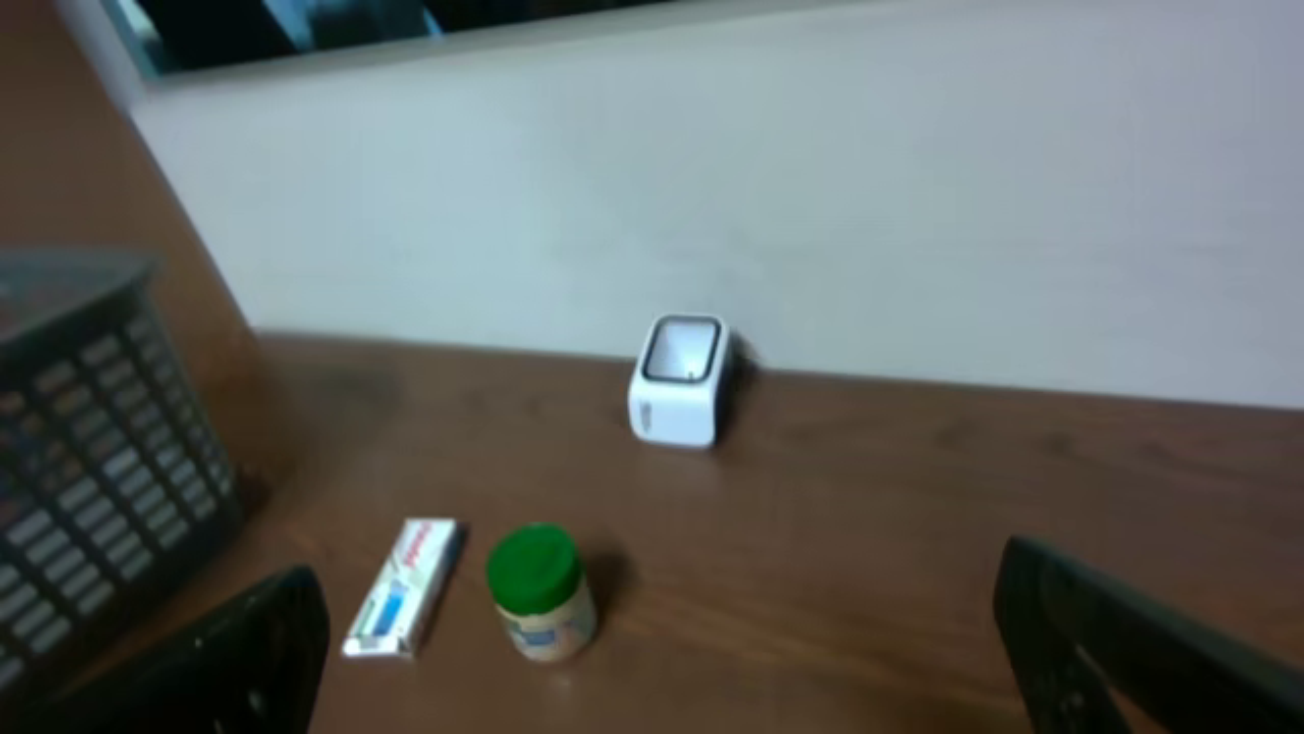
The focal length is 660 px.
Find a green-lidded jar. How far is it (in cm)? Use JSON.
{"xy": [536, 569], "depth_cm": 46.2}
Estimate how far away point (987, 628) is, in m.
0.091
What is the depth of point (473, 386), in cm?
81.7
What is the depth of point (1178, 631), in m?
0.064
